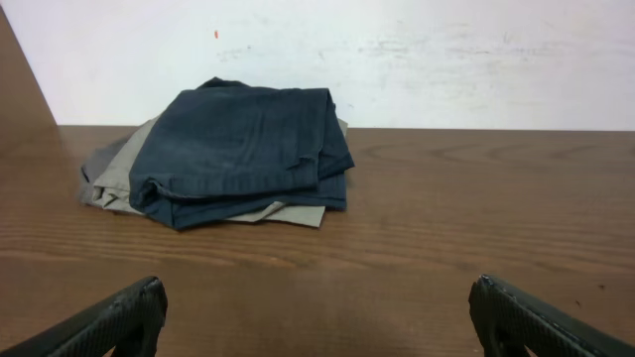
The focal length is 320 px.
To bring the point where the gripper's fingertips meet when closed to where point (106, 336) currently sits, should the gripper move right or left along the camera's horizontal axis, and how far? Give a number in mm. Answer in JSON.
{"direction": "left", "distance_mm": 45}

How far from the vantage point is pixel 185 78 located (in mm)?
590

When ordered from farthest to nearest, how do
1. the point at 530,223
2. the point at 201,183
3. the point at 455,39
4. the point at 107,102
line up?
the point at 107,102
the point at 455,39
the point at 530,223
the point at 201,183

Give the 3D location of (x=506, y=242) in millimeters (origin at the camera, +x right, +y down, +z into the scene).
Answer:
(205, 70, 351)

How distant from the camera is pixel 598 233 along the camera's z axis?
363 mm

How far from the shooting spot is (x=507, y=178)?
18.18 inches

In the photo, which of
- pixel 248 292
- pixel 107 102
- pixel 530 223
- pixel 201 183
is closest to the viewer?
pixel 248 292

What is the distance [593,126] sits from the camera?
1.965 feet

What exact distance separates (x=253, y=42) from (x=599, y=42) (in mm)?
573

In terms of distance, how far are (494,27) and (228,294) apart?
0.556 metres

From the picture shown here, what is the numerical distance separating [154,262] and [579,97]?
2.362 feet

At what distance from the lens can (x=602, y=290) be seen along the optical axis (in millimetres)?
297

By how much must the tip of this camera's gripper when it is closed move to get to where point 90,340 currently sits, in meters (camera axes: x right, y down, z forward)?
(-0.045, -0.001, -0.032)

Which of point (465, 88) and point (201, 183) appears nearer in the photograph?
point (201, 183)

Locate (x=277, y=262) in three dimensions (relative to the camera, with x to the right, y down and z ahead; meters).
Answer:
(-0.043, 0.086, 0.330)

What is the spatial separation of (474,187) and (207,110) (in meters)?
0.393

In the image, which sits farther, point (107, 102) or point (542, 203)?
point (107, 102)

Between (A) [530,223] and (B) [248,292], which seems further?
(A) [530,223]

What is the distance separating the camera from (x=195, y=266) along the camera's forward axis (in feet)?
1.071

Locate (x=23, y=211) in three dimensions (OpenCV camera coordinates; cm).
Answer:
(-37.6, 4.3, 40.5)

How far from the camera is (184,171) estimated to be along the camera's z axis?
0.347 meters

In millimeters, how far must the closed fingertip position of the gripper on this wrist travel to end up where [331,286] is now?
221

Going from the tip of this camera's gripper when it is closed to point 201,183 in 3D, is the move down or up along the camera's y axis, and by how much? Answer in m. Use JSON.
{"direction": "up", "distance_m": 0.028}

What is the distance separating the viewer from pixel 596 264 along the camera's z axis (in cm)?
32.4

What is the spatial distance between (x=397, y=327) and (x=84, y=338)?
9.90 inches

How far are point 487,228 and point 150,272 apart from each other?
36.9 cm

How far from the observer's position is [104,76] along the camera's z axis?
59.6 centimetres
